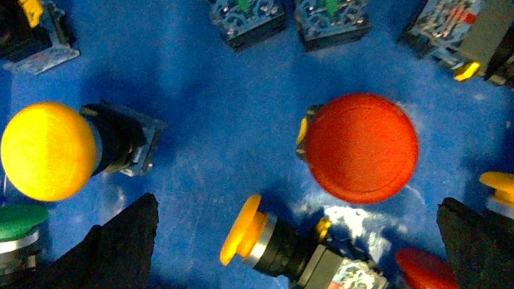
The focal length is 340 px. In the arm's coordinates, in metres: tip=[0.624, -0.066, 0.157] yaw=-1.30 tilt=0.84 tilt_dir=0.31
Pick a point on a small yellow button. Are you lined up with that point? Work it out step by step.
Small yellow button: at (244, 231)
Going straight down, the gripper lands at: (283, 217)
Error right in the picture ≈ -0.019 m
Error up in the picture ≈ -0.007 m
Picture right, in the arm's axes = (cos(yaw), sin(yaw)) = (cos(-1.30), sin(-1.30)) = (0.267, -0.964)
Picture up, in the arm's axes = (-sin(yaw), cos(yaw)) = (0.964, 0.267)
Move = error right * picture right + error up * picture up = -0.019 * (0.267, -0.964) + (-0.007) * (0.964, 0.267) = (-0.012, 0.016) m
Goal = tip + move = (0.624, -0.066) + (-0.012, 0.016) = (0.612, -0.050) m
Length of the move = sqrt((-0.012)^2 + 0.016^2) = 0.02000 m
Lined up (within 0.02 m)? 0.02000 >= 0.02, so no
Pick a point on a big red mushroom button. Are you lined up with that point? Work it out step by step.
Big red mushroom button: at (360, 148)
Going straight down, the gripper lands at: (283, 217)
Error right in the picture ≈ 0.024 m
Error up in the picture ≈ 0.019 m
Picture right, in the arm's axes = (cos(yaw), sin(yaw)) = (cos(-1.30), sin(-1.30)) = (0.267, -0.964)
Picture up, in the arm's axes = (-sin(yaw), cos(yaw)) = (0.964, 0.267)
Move = error right * picture right + error up * picture up = 0.024 * (0.267, -0.964) + 0.019 * (0.964, 0.267) = (0.025, -0.018) m
Goal = tip + move = (0.624, -0.066) + (0.025, -0.018) = (0.649, -0.084) m
Length of the move = sqrt(0.025^2 + (-0.018)^2) = 0.031 m
Lined up (within 0.02 m)? 0.031 >= 0.02, so no
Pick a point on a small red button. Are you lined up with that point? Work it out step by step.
Small red button: at (427, 274)
Going straight down, the gripper lands at: (283, 217)
Error right in the picture ≈ 0.067 m
Error up in the picture ≈ -0.025 m
Picture right, in the arm's axes = (cos(yaw), sin(yaw)) = (cos(-1.30), sin(-1.30)) = (0.267, -0.964)
Picture up, in the arm's axes = (-sin(yaw), cos(yaw)) = (0.964, 0.267)
Move = error right * picture right + error up * picture up = 0.067 * (0.267, -0.964) + (-0.025) * (0.964, 0.267) = (-0.006, -0.071) m
Goal = tip + move = (0.624, -0.066) + (-0.006, -0.071) = (0.618, -0.137) m
Length of the move = sqrt((-0.006)^2 + (-0.071)^2) = 0.071 m
Lined up (within 0.02 m)? 0.071 >= 0.02, so no
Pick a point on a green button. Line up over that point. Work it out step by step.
Green button: at (11, 220)
Going straight down, the gripper lands at: (283, 217)
Error right in the picture ≈ -0.142 m
Error up in the picture ≈ -0.004 m
Picture right, in the arm's axes = (cos(yaw), sin(yaw)) = (cos(-1.30), sin(-1.30)) = (0.267, -0.964)
Picture up, in the arm's axes = (-sin(yaw), cos(yaw)) = (0.964, 0.267)
Move = error right * picture right + error up * picture up = -0.142 * (0.267, -0.964) + (-0.004) * (0.964, 0.267) = (-0.042, 0.136) m
Goal = tip + move = (0.624, -0.066) + (-0.042, 0.136) = (0.582, 0.070) m
Length of the move = sqrt((-0.042)^2 + 0.136^2) = 0.142 m
Lined up to begin with (within 0.02 m)? 0.142 >= 0.02, so no
